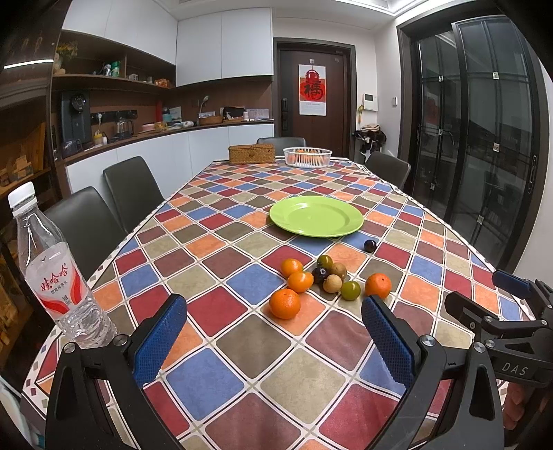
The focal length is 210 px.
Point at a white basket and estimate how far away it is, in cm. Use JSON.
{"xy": [307, 156], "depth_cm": 100.7}
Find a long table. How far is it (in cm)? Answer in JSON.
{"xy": [221, 377], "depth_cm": 18.6}
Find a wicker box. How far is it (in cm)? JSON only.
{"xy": [251, 154], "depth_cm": 109.5}
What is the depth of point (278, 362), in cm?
20.6
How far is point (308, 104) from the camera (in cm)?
220.4
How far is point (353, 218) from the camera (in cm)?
47.8
